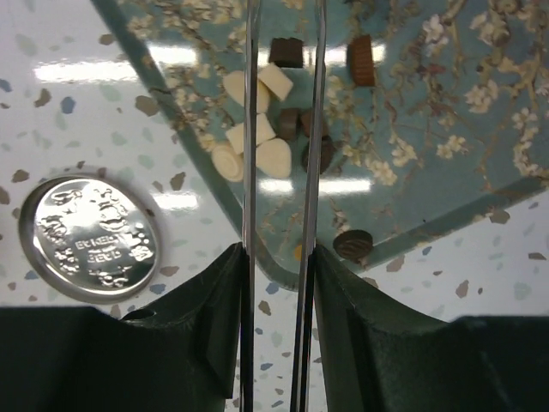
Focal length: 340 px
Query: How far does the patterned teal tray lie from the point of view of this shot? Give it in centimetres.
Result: 28 centimetres.
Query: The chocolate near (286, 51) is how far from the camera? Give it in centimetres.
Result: 24 centimetres.
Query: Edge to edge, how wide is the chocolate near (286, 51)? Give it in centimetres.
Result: 2 centimetres.
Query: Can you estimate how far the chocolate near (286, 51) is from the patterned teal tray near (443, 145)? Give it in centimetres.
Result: 15 centimetres.
